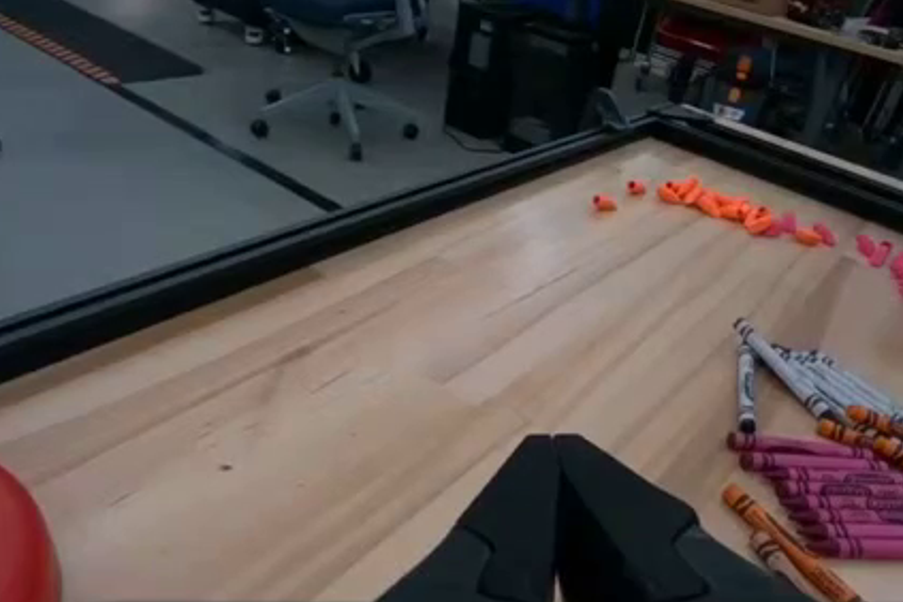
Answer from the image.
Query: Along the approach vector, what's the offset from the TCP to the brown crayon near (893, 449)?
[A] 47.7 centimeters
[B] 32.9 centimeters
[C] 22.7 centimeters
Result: [C] 22.7 centimeters
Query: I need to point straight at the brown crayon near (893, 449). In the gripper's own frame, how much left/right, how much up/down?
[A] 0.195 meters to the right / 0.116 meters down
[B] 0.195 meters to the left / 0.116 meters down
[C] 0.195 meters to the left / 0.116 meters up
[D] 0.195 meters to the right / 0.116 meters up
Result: [A] 0.195 meters to the right / 0.116 meters down
